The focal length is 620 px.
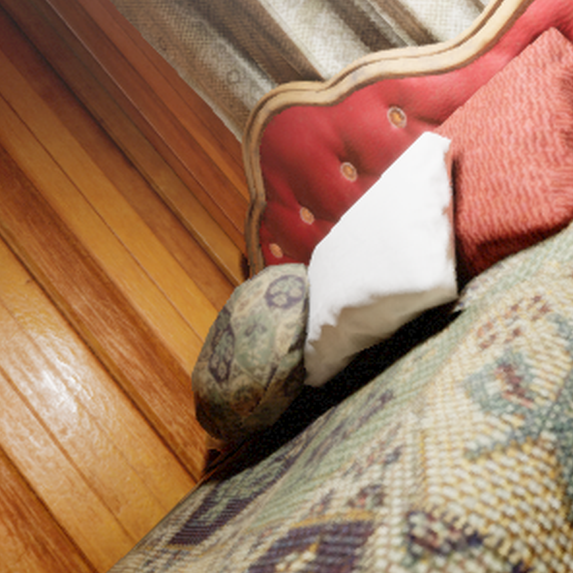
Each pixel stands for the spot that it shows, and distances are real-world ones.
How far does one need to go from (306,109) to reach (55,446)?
114cm

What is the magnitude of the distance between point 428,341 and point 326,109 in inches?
26.5

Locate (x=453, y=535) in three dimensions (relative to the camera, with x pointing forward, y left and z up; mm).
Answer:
(409, -107, -150)

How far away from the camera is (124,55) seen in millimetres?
2047

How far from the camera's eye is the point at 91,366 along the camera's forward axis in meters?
1.94

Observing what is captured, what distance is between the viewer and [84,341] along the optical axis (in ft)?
6.43

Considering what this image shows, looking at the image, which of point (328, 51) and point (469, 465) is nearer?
point (469, 465)

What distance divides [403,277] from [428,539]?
0.40m

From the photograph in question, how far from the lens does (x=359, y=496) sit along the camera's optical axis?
0.51m

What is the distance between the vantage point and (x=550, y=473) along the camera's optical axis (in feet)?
1.39

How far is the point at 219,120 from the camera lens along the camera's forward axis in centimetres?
187

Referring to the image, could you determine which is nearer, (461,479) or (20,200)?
(461,479)

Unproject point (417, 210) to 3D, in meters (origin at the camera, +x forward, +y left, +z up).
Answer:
(0.78, -0.17, 0.10)

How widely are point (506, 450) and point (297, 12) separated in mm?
1034

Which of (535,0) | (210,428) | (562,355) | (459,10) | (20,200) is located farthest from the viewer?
(20,200)

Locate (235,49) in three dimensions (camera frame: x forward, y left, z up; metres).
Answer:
(1.54, 0.13, 0.61)

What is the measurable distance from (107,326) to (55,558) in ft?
1.91

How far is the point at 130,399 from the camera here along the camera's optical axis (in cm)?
195

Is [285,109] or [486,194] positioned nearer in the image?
[486,194]

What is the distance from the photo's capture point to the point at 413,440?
523 mm

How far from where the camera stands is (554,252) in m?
0.62

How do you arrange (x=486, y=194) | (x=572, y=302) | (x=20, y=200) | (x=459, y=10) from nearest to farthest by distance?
(x=572, y=302)
(x=486, y=194)
(x=459, y=10)
(x=20, y=200)

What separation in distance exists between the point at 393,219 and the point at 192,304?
1371 millimetres
